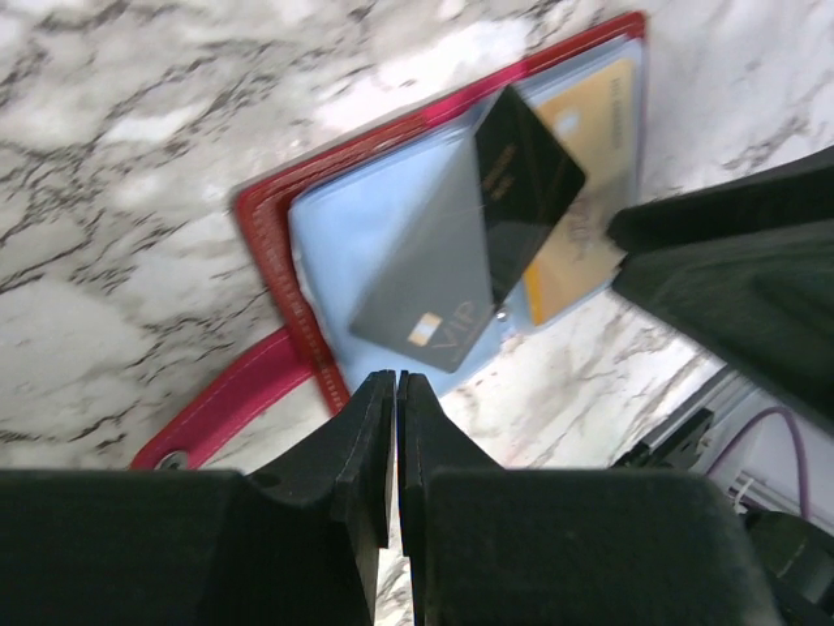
Q1. Quick sanity check: is the dark credit card located at 476,235 closer than 3.8cm to the end effector tips?
A1. No.

Q2. The gold card located at 587,155 on the left side of the tool?
A2. No.

Q3. Still short of the gold card located at 587,155 after the jaws advance 10cm straight ahead?
A3. No.

